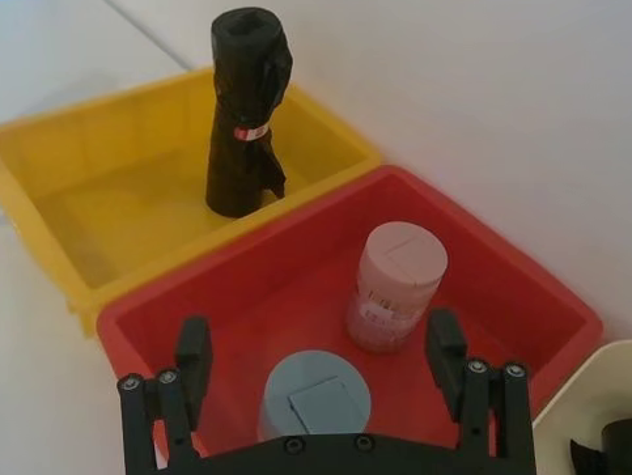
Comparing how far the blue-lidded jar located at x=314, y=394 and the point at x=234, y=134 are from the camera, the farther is the point at x=234, y=134.
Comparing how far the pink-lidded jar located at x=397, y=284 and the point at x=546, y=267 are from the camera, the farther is the point at x=546, y=267.
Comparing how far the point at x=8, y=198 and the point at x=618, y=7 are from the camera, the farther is the point at x=8, y=198.
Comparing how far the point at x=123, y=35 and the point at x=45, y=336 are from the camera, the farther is the point at x=123, y=35.
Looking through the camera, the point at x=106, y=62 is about 21.1 inches away.
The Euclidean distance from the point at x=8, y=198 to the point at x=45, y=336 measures 3.5 inches.
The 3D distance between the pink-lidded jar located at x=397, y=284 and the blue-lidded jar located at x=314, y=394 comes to 3.4 inches.
